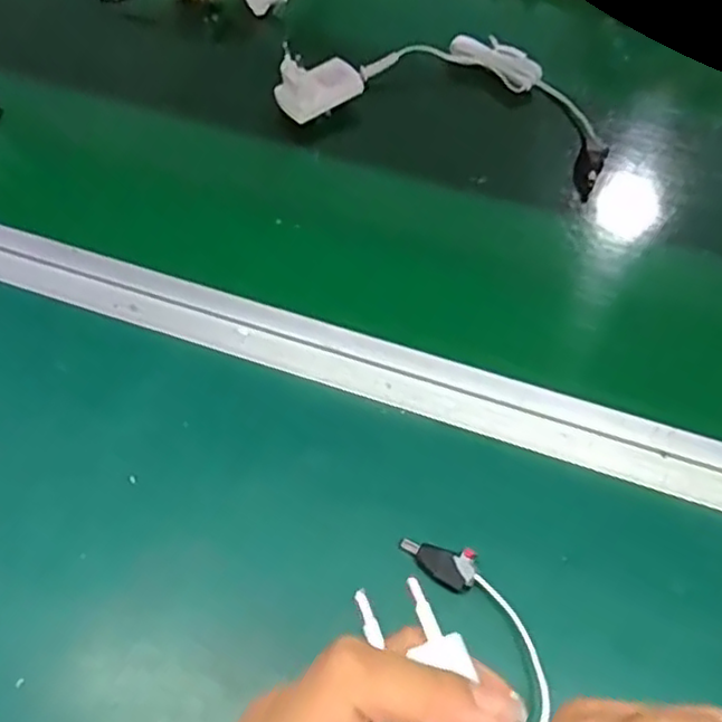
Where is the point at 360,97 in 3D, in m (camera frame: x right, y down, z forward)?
(0.000, -0.201, 0.556)

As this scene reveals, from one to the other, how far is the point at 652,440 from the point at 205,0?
524 mm

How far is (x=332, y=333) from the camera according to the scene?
430 mm

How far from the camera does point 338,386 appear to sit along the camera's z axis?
41.7 centimetres

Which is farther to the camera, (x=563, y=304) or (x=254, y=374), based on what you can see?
(x=563, y=304)

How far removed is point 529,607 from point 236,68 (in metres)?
0.555

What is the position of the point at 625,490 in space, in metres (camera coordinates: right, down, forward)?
(0.139, 0.068, 0.382)

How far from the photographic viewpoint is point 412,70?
22.49 inches

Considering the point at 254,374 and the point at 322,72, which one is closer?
the point at 254,374

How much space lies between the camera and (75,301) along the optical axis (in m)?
0.451

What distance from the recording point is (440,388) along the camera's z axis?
414mm

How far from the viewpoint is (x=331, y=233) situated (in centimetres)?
60.0

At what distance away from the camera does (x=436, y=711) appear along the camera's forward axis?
0.171 metres

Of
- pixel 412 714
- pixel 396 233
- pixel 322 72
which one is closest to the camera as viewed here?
pixel 412 714

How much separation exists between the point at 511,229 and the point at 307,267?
0.575 ft

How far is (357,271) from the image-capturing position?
2.020 ft

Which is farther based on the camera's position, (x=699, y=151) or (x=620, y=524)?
(x=699, y=151)

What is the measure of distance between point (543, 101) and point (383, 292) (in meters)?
0.199

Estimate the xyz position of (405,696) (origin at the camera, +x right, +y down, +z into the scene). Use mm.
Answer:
(10, 80, 172)

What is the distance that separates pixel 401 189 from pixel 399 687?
473 mm

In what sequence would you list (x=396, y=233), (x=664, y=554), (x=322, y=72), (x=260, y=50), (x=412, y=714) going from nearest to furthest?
(x=412, y=714), (x=664, y=554), (x=322, y=72), (x=396, y=233), (x=260, y=50)

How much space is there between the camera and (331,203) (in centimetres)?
58.8

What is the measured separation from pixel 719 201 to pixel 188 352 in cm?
56.6
